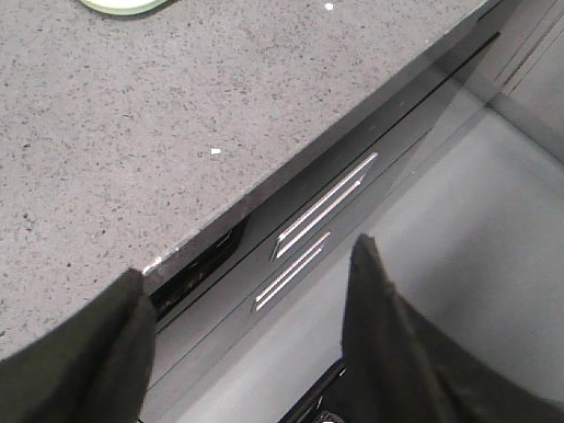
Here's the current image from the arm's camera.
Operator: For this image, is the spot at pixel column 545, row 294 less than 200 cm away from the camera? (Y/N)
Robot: Y.
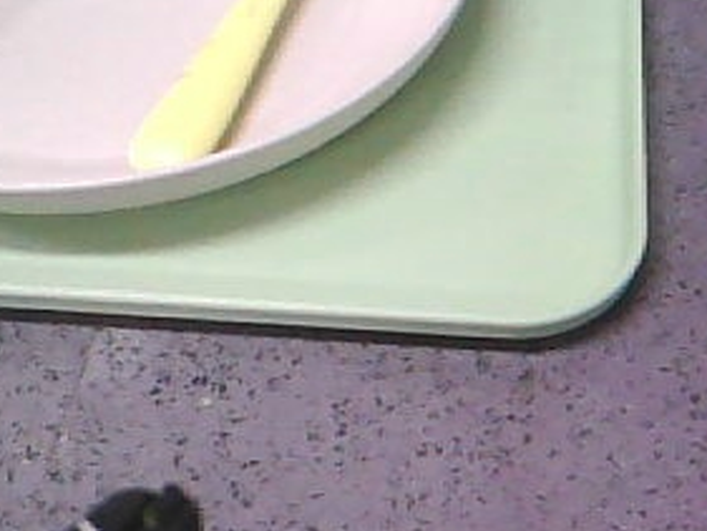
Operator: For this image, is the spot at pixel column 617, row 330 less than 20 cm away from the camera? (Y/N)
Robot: N.
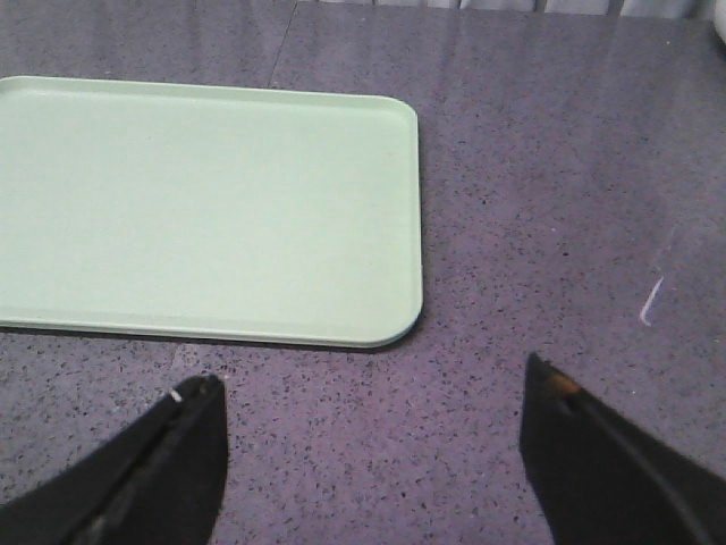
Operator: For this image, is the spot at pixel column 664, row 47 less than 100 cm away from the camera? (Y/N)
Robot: Y.
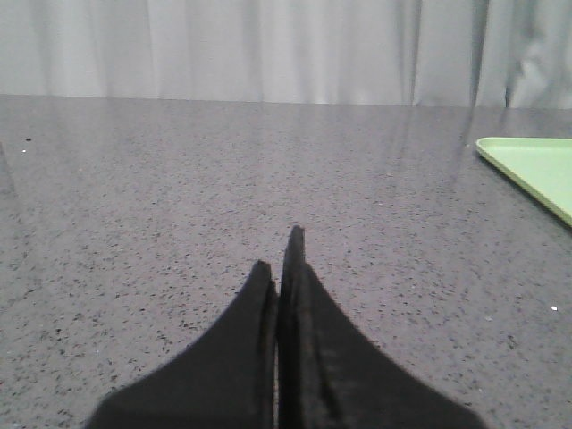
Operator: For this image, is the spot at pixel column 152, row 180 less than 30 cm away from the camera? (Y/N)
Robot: N.
